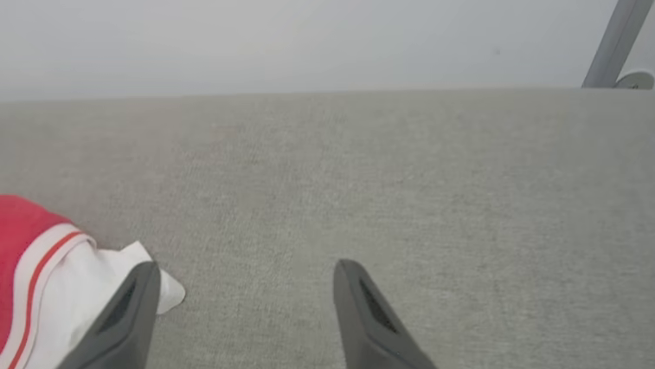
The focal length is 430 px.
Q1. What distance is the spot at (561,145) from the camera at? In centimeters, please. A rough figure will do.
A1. I'd estimate 33 centimeters.

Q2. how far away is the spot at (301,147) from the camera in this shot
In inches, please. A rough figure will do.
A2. Close to 13 inches.

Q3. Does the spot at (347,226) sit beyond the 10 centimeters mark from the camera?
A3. Yes

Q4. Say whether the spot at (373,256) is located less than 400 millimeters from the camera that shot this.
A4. Yes

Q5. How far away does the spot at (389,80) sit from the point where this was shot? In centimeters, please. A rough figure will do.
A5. It's roughly 55 centimeters from the lens.

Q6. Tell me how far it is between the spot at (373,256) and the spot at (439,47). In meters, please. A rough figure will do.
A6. That's roughly 0.35 meters.

